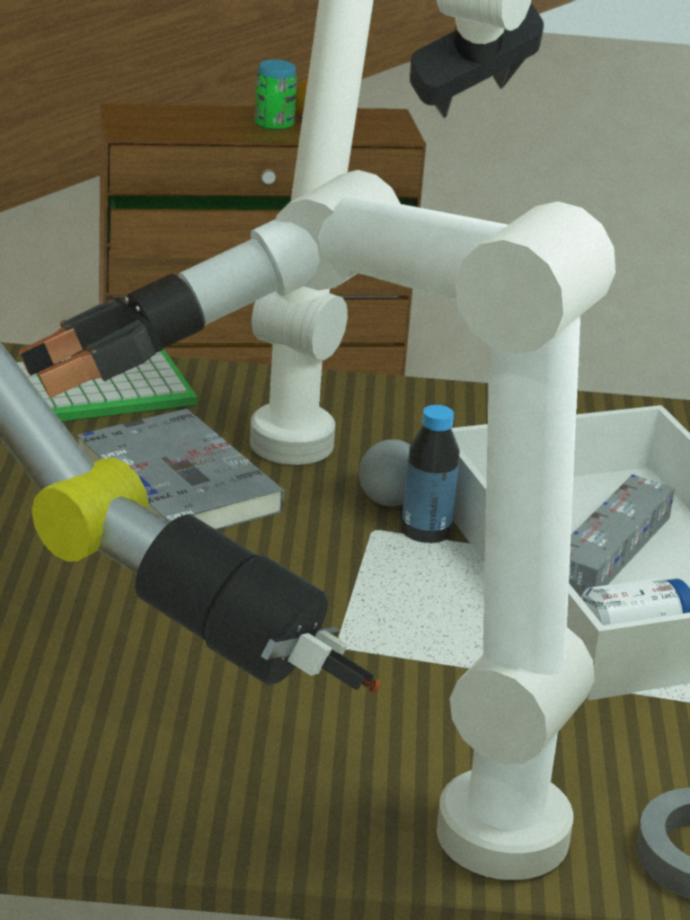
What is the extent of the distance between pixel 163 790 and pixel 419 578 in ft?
1.347

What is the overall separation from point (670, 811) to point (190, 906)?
1.297 feet

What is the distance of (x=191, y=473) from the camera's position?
201.9 centimetres

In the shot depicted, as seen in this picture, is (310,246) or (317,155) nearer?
(310,246)

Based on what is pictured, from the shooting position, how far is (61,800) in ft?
5.228

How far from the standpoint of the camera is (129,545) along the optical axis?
4.811 feet

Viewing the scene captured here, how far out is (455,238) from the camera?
1.430 metres

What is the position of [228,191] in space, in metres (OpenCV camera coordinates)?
(-0.217, -0.499, 3.664)

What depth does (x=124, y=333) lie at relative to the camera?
5.339ft

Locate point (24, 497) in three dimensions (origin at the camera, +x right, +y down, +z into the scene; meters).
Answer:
(-0.327, 0.038, 2.006)

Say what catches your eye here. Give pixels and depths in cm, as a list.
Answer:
- bottle [431, 478]: 194.4 cm
- ball [385, 472]: 199.9 cm

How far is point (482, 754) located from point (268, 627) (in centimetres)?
21.4

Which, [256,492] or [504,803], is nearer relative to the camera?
[504,803]

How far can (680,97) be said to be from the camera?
569.3 cm

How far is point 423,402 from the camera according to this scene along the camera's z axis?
7.387ft

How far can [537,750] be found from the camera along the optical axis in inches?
58.12

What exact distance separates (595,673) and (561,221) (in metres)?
0.538

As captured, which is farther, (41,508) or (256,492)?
(256,492)
